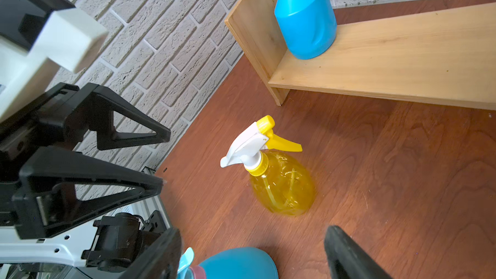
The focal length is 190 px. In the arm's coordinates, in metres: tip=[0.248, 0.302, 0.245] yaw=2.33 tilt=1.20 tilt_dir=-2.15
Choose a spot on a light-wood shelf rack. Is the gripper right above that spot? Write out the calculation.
Light-wood shelf rack: pixel (400, 56)
Spot straight below the gripper: (344, 271)
Offset right in the picture: about 0.161 m
Offset up in the picture: about 0.235 m
Picture right, in the arm's axes = (cos(yaw), sin(yaw)) = (cos(2.33), sin(2.33)) = (-0.688, 0.725)
Picture up, in the arm's axes = (-sin(yaw), cos(yaw)) = (-0.725, -0.688)
Move = offset right * picture right + offset up * picture up = 0.161 * (-0.688, 0.725) + 0.235 * (-0.725, -0.688) = (-0.281, -0.045) m
New position = tip + move = (0.248, 0.302) + (-0.281, -0.045) = (-0.033, 0.257) m
Length of the move = sqrt((-0.281)^2 + (-0.045)^2) = 0.285 m
Lined up (within 0.02 m)? 0.285 >= 0.02, so no
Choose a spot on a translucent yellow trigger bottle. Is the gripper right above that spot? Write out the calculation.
Translucent yellow trigger bottle: pixel (281, 185)
Spot straight below the gripper: (344, 271)
Offset right in the picture: about -0.042 m
Offset up in the picture: about 0.089 m
Picture right, in the arm's axes = (cos(yaw), sin(yaw)) = (cos(2.33), sin(2.33)) = (-0.688, 0.725)
Picture up, in the arm's axes = (-sin(yaw), cos(yaw)) = (-0.725, -0.688)
Move = offset right * picture right + offset up * picture up = -0.042 * (-0.688, 0.725) + 0.089 * (-0.725, -0.688) = (-0.036, -0.092) m
New position = tip + move = (0.248, 0.302) + (-0.036, -0.092) = (0.212, 0.210) m
Length of the move = sqrt((-0.036)^2 + (-0.092)^2) = 0.099 m
Lined up (within 0.02 m)? 0.099 >= 0.02, so no
